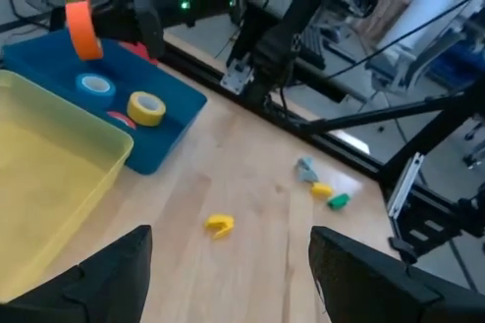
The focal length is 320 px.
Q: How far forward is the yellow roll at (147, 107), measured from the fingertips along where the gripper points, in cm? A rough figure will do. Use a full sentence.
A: Counting only the direction the gripper points, the yellow roll at (147, 107) is ahead of the jaw tips by 43 centimeters.
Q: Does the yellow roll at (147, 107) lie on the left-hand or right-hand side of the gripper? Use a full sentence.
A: The yellow roll at (147, 107) lies to the gripper's left.
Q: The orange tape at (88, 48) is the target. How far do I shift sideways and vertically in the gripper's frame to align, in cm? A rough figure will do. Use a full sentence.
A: To line the gripper up with the orange tape at (88, 48) in its own frame, it should move 14 centimeters left and 7 centimeters up.
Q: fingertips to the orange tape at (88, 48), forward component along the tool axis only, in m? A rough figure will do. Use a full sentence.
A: The along-axis distance from the fingertips to the orange tape at (88, 48) works out to 0.31 meters.
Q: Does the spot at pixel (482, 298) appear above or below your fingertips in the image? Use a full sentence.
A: The spot at pixel (482, 298) appears below the fingertips in the image.
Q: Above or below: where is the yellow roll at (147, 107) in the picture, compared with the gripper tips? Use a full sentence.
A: The yellow roll at (147, 107) appears above the gripper tips in the picture.
